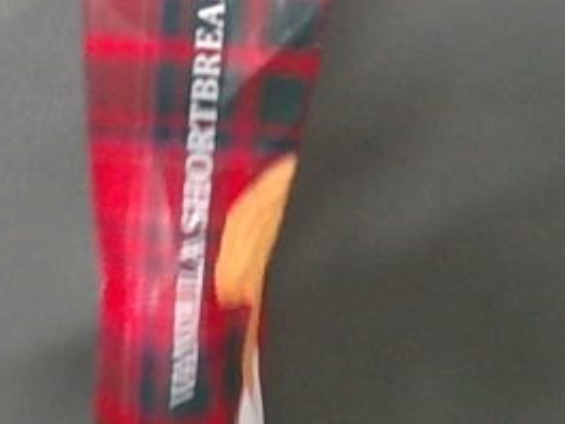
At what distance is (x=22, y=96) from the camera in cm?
21.9

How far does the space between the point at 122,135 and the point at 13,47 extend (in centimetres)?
10.0

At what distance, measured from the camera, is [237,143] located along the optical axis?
0.13 metres

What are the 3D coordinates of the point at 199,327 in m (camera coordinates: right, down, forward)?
(-0.014, 0.020, 0.141)

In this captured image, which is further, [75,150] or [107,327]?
[75,150]

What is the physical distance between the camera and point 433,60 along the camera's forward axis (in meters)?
0.23

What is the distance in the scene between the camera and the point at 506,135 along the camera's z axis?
0.24m

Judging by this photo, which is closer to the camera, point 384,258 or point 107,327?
point 107,327

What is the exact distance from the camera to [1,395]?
236 mm

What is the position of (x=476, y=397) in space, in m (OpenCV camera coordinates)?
(0.057, 0.055, 0.254)

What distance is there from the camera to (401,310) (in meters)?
0.25

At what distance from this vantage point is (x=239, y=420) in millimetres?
154

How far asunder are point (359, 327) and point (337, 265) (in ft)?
0.07

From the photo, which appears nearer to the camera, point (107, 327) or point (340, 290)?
point (107, 327)

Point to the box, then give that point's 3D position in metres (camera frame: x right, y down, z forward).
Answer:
(205,148), at (-0.013, -0.010, 0.133)

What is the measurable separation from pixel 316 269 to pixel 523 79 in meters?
0.08

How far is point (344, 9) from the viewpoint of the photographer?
0.23 metres

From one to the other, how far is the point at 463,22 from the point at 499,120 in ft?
0.10
